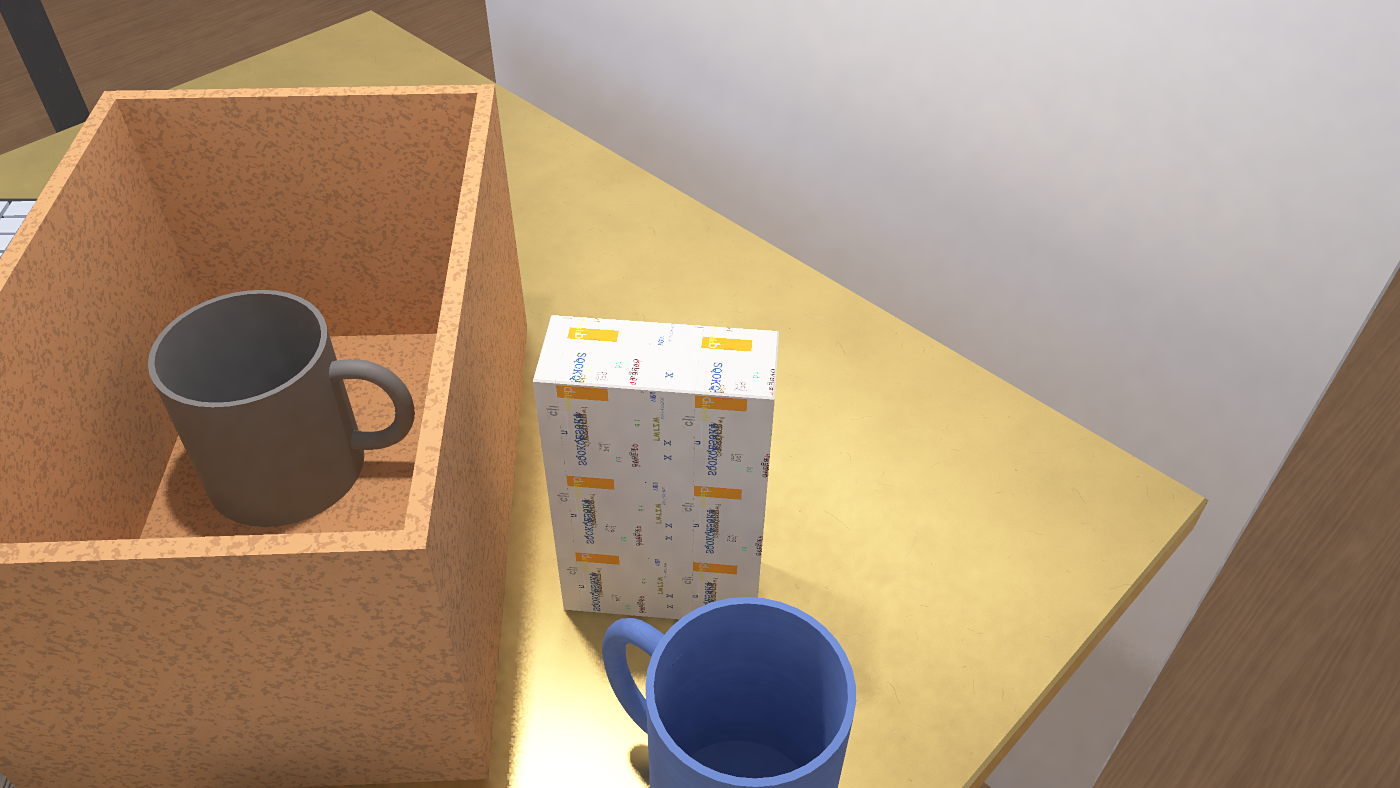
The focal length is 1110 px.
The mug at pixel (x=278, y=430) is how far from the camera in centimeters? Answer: 54.1 cm
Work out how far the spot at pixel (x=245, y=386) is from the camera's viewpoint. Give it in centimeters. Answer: 61.5 cm
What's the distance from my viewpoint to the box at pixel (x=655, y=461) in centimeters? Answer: 46.7 cm
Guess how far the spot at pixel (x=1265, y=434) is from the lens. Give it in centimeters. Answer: 71.8 cm
